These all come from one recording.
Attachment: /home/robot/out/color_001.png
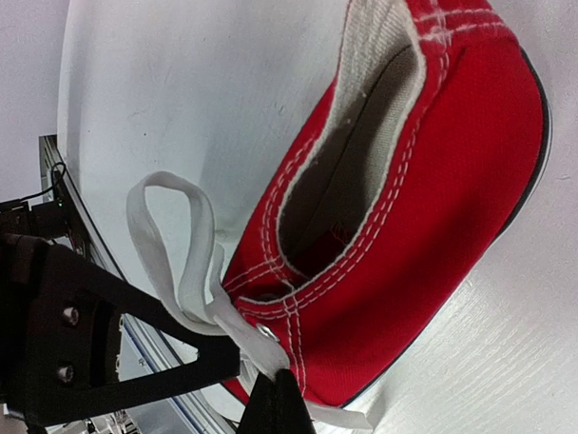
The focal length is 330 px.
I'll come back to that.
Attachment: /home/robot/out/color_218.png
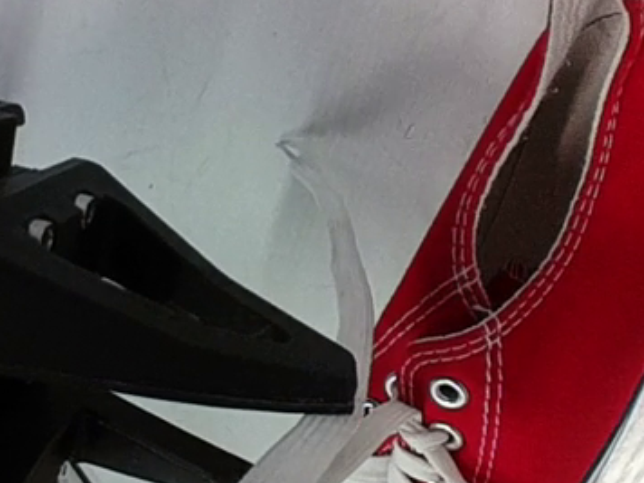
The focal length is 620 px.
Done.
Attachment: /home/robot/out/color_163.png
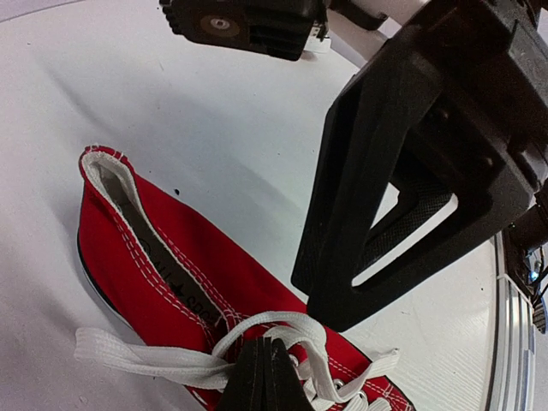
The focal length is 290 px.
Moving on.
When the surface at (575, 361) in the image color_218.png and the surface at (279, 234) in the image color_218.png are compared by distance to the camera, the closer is the surface at (575, 361) in the image color_218.png.
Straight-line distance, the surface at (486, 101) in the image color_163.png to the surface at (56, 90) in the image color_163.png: 292 millimeters.
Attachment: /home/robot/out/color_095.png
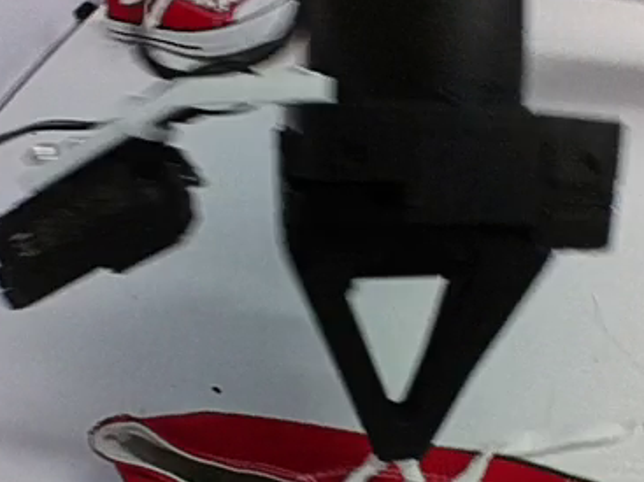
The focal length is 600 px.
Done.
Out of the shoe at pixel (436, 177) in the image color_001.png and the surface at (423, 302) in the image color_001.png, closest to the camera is the shoe at pixel (436, 177) in the image color_001.png.
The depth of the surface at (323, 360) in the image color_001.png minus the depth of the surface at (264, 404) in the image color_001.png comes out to 31 millimeters.
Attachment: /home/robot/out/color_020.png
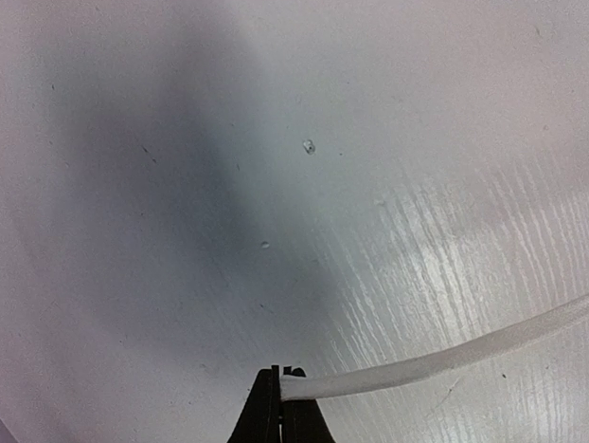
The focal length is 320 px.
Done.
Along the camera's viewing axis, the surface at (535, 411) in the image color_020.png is 117 millimeters out.
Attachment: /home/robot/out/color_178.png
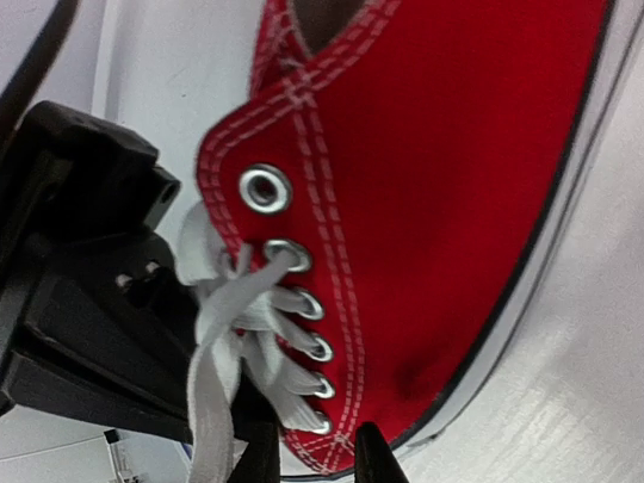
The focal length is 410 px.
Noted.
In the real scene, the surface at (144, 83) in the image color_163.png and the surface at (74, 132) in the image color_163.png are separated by 89 millimeters, point to point.
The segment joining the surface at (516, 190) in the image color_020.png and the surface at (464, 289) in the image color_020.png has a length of 43 millimeters.
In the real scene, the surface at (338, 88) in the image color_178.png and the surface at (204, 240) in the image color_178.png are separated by 43 millimeters, point to point.
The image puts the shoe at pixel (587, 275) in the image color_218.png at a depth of 131 millimeters.
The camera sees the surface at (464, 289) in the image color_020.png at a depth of 111 millimeters.
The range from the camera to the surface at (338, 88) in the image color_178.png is 63 millimeters.
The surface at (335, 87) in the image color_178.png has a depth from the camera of 63 millimeters.
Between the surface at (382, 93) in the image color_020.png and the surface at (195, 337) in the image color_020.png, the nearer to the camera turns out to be the surface at (382, 93) in the image color_020.png.
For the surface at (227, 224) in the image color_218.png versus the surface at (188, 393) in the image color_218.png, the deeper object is the surface at (227, 224) in the image color_218.png.
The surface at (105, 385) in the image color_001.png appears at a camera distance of 91 millimeters.
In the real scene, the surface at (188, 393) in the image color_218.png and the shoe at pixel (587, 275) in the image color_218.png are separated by 89 millimeters, point to point.
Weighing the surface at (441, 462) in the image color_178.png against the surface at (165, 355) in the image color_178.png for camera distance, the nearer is the surface at (165, 355) in the image color_178.png.
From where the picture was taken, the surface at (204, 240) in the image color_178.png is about 85 millimeters away.
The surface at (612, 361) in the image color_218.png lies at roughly 133 millimeters from the camera.
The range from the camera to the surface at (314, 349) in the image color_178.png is 100 millimeters.
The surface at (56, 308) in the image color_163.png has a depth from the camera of 118 millimeters.
